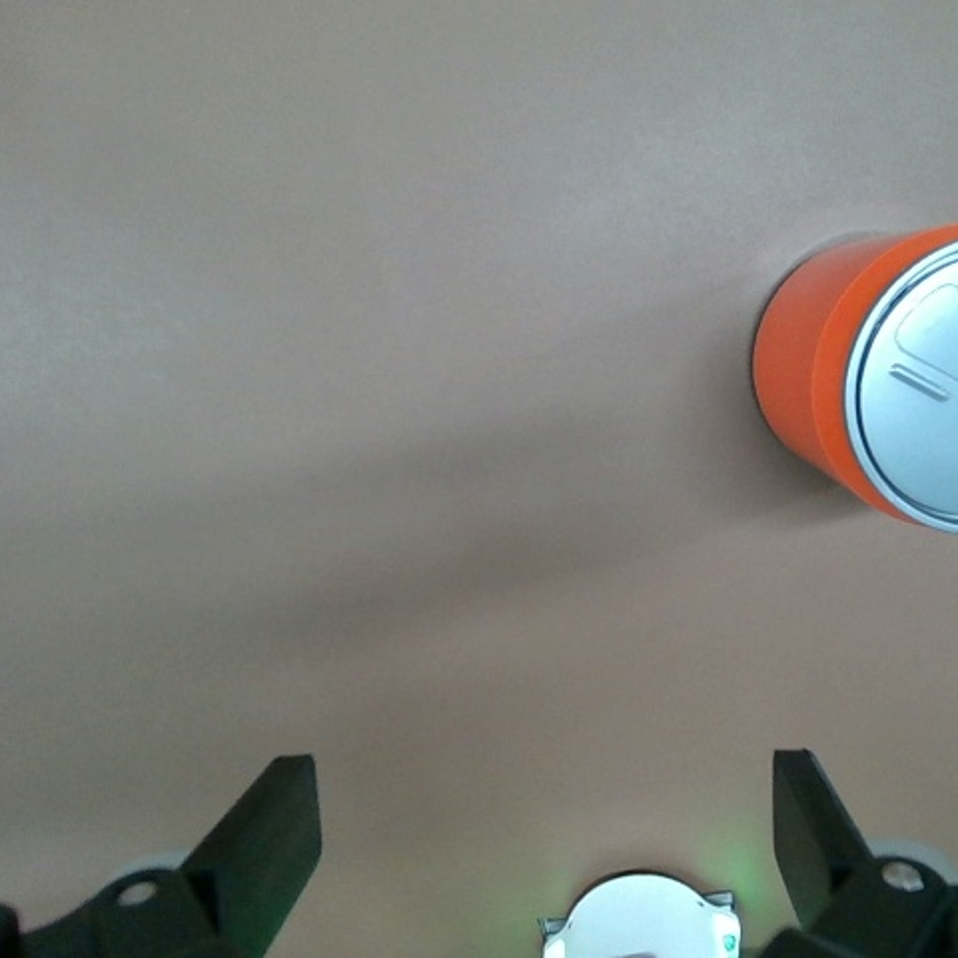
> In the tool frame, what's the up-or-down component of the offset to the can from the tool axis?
Offset is 0.091 meters up.
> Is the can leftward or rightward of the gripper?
Should be right.
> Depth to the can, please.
I'd estimate 0.411 meters.
